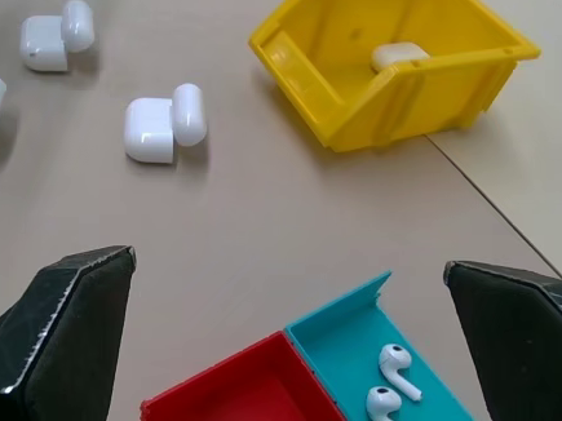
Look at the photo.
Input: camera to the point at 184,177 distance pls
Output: The point at 184,177 is at a depth of 12.1 inches.
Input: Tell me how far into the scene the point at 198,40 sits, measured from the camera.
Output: The distance from the camera to the point at 198,40 is 15.8 inches.
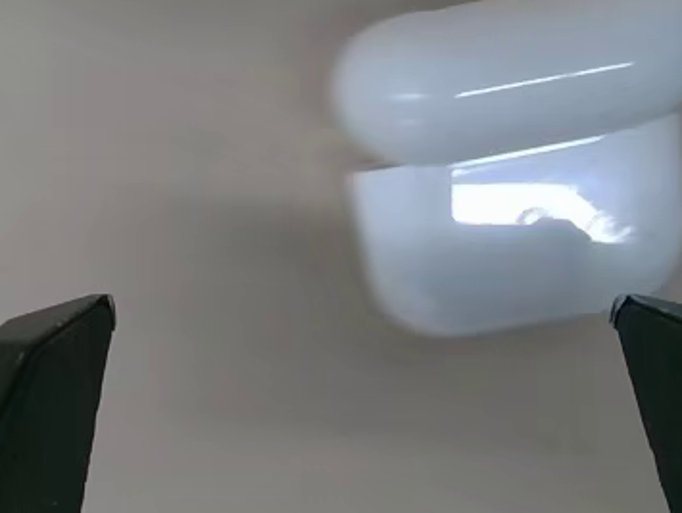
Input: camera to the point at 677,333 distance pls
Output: The point at 677,333 is at a depth of 3.6 inches.
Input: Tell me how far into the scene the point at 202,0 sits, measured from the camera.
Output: The distance from the camera to the point at 202,0 is 4.4 inches.
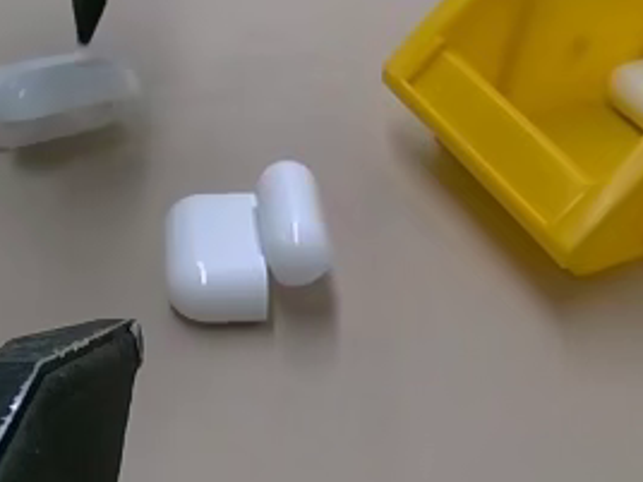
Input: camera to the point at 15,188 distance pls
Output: The point at 15,188 is at a depth of 12.7 inches.
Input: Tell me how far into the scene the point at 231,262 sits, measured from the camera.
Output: The distance from the camera to the point at 231,262 is 11.1 inches.
